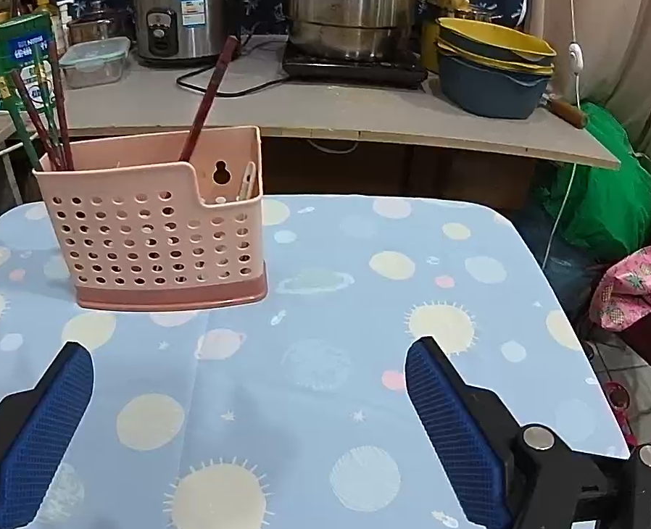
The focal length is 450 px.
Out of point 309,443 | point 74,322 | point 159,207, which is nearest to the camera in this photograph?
point 309,443

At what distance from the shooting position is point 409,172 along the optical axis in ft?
2.739

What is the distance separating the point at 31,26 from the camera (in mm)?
564

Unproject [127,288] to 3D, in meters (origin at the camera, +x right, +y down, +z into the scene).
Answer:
(-0.175, 0.024, 0.374)

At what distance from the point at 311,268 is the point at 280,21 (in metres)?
0.932

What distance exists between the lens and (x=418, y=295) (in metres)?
0.425

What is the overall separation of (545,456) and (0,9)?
1403 millimetres

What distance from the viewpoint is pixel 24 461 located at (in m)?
0.068

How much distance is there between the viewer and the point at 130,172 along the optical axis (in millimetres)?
300

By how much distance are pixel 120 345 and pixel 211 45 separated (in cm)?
73.7

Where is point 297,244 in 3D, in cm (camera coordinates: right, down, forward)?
(-2.9, -2.1, 47.5)

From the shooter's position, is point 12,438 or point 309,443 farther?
point 309,443

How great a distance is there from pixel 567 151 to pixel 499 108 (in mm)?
145

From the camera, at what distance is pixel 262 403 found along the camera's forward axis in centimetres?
32.1

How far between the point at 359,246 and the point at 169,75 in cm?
62.3

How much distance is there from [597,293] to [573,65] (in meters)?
0.467

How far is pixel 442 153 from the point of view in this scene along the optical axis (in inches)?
31.77

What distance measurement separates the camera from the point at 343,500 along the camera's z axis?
0.267m

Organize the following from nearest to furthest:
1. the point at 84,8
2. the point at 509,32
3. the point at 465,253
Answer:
the point at 465,253 → the point at 509,32 → the point at 84,8

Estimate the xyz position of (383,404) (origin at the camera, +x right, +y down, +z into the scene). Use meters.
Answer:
(0.046, 0.106, 0.328)

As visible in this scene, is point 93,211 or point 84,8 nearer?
point 93,211

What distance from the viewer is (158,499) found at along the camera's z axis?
254 mm

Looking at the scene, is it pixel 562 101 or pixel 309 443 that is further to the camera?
pixel 562 101
